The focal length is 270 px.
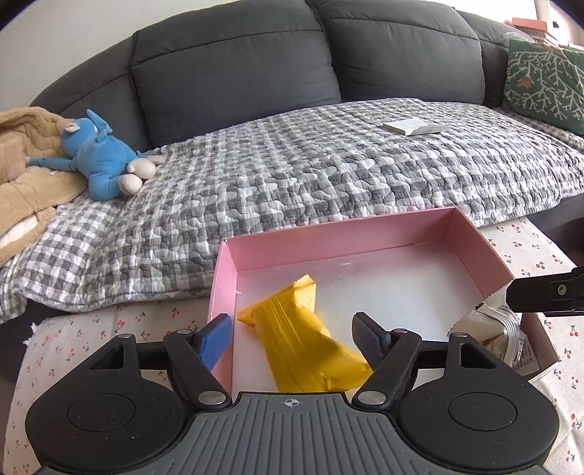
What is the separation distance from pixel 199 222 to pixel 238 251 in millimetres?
76

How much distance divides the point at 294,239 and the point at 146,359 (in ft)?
0.65

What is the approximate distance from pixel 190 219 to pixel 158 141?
1.641ft

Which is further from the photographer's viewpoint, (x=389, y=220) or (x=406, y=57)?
(x=406, y=57)

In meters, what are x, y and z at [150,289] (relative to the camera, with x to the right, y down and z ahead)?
(-0.161, 0.041, 0.276)

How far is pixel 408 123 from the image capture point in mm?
406

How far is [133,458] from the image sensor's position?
3.5 centimetres

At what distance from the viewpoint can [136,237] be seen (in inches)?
12.31

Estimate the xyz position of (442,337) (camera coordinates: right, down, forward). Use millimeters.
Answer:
(128, 72, 200)

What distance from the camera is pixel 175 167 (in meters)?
0.49

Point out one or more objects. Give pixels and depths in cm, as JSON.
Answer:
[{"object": "dark grey sofa", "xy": [234, 73], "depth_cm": 59.7}, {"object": "puffy grey-and-white checked quilt", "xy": [329, 175], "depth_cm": 31.7}]

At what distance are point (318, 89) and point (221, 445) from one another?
0.79 m

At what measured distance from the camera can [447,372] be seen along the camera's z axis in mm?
65

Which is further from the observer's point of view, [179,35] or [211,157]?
[179,35]

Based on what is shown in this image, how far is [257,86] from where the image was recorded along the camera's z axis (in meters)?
0.62

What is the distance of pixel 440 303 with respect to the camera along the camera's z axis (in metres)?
0.23

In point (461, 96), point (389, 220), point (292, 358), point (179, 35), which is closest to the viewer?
point (292, 358)

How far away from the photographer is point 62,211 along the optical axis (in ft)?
1.37
